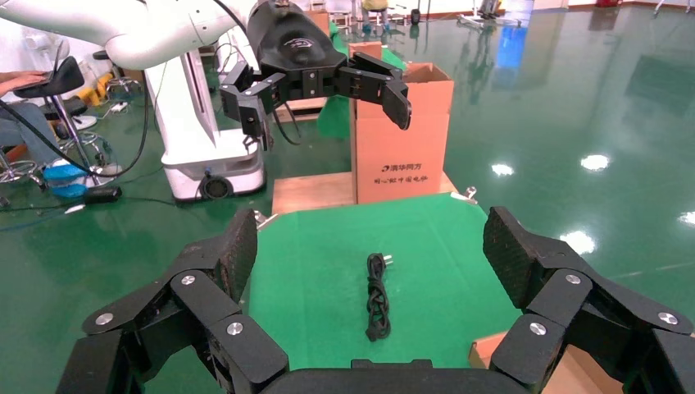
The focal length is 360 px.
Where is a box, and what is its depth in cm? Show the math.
Location: (397, 155)
Edges: (350, 134), (446, 131)
Apparent size = sqrt((446 - 350)^2 + (134 - 131)^2) = 96 px
True size: about 37.9 cm
Distance = focal length * true size / apparent size = 360 * 37.9 / 96 = 142.1 cm
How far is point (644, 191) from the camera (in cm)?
195.6
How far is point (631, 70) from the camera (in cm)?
359.4
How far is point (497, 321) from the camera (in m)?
0.658
